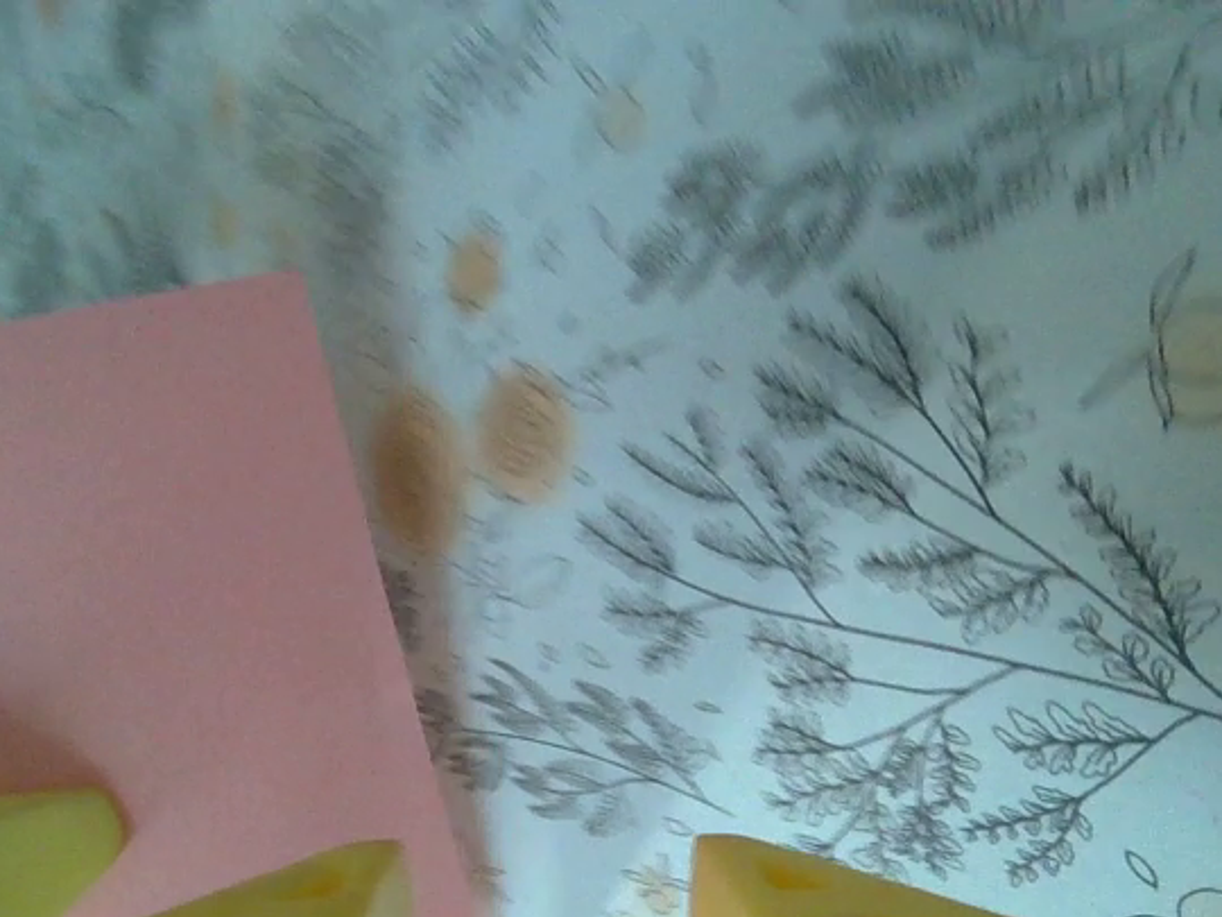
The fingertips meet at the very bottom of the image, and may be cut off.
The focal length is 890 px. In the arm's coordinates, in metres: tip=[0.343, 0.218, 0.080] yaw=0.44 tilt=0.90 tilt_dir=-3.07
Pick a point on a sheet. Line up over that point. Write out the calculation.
Sheet: pixel (874, 281)
Spot straight below the gripper: (876, 724)
Error right in the image ~ -0.002 m
Error up in the image ~ 0.066 m
Image right, in the arm's axes = (cos(yaw), sin(yaw)) = (cos(0.44), sin(0.44)) = (0.905, 0.426)
Image up, in the arm's axes = (-sin(yaw), cos(yaw)) = (-0.426, 0.905)
Move = error right * image right + error up * image up = -0.002 * (0.905, 0.426) + 0.066 * (-0.426, 0.905) = (-0.030, 0.059) m
Goal = tip + move = (0.343, 0.218) + (-0.030, 0.059) = (0.313, 0.277) m
Length of the move = sqrt((-0.030)**2 + 0.059**2) = 0.066 m
Lined up to begin with (within 0.02 m)? 0.066 >= 0.02, so no
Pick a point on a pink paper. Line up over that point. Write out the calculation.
Pink paper: pixel (109, 492)
Spot straight below the gripper: (876, 724)
Error right in the image ~ -0.133 m
Error up in the image ~ 0.034 m
Image right, in the arm's axes = (cos(yaw), sin(yaw)) = (cos(0.44), sin(0.44)) = (0.905, 0.426)
Image up, in the arm's axes = (-sin(yaw), cos(yaw)) = (-0.426, 0.905)
Move = error right * image right + error up * image up = -0.133 * (0.905, 0.426) + 0.034 * (-0.426, 0.905) = (-0.135, -0.026) m
Goal = tip + move = (0.343, 0.218) + (-0.135, -0.026) = (0.208, 0.192) m
Length of the move = sqrt((-0.135)**2 + (-0.026)**2) = 0.137 m
Lined up to begin with (within 0.02 m)? 0.137 >= 0.02, so no
